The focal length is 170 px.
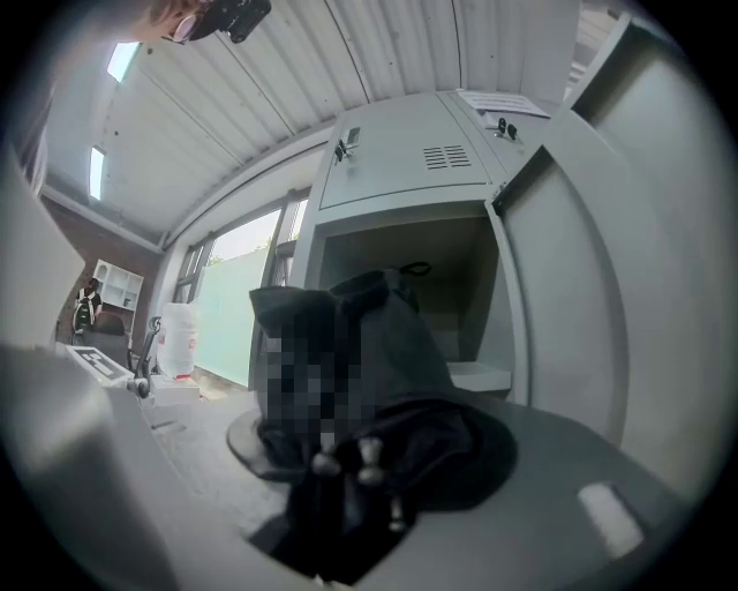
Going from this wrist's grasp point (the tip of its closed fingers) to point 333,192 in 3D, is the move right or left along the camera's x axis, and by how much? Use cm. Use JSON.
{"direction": "left", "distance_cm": 5.4}

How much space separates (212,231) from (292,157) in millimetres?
1727

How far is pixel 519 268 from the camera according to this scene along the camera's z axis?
0.481 feet

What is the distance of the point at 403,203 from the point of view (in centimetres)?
21.4

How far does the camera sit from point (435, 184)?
208mm

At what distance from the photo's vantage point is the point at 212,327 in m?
1.36

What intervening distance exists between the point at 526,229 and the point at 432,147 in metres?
0.21

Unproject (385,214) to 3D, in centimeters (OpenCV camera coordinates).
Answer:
(2.1, -11.0, 22.5)

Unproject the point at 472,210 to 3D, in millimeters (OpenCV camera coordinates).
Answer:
(133, -110, 197)

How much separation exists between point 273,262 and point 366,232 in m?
1.26

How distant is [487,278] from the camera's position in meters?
0.26

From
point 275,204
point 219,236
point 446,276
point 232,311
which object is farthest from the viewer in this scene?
point 219,236

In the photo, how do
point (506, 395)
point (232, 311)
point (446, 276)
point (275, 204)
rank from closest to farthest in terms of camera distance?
1. point (506, 395)
2. point (446, 276)
3. point (232, 311)
4. point (275, 204)

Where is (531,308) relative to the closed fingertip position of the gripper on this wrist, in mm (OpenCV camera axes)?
(161, -40, 25)

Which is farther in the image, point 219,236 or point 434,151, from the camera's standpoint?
point 219,236

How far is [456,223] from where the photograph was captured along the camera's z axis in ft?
0.78

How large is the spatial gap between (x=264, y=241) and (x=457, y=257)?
65.74 inches

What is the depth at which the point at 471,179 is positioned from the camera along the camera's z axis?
0.19 m

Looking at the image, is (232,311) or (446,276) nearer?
(446,276)

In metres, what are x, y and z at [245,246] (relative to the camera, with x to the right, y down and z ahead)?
(-1.308, -0.504, 1.552)

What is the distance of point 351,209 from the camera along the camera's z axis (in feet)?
0.78

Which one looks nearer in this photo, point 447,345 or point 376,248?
point 376,248

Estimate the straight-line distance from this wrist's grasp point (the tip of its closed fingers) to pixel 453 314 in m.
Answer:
0.49

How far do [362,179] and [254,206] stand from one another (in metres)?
2.02

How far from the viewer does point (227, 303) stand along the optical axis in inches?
53.20

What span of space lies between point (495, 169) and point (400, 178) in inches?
5.60

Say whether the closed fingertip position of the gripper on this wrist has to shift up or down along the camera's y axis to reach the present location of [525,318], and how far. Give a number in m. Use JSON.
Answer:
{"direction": "up", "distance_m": 0.031}
